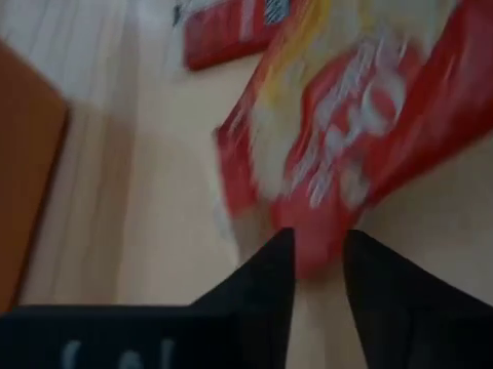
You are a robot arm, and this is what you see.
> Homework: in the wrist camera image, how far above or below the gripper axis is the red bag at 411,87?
up 2.0 inches
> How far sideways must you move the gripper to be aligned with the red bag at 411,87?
right 0.9 inches
